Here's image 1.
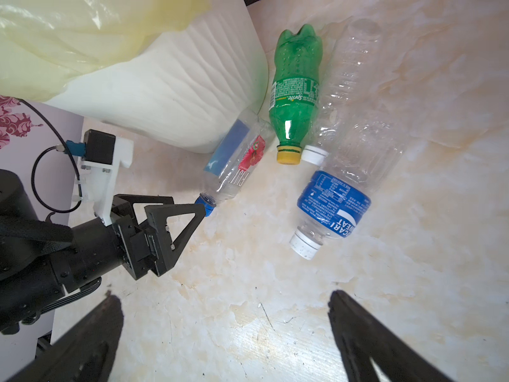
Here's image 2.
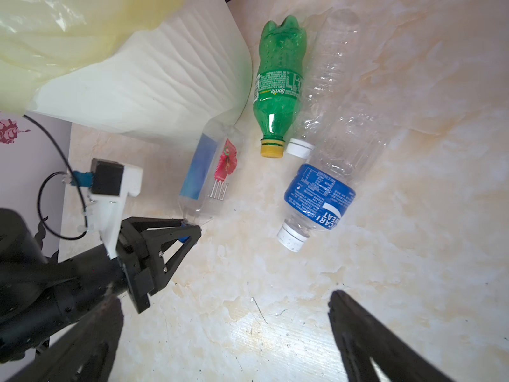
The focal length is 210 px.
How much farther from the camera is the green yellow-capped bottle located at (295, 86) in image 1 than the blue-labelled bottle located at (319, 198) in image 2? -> 0.041 m
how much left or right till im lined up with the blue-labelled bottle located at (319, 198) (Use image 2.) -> right by 0.098 m
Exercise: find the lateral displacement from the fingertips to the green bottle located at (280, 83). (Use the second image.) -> right by 0.070 m
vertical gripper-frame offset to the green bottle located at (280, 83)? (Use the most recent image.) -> up by 0.070 m
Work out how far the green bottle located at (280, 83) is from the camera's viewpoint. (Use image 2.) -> 0.258 m
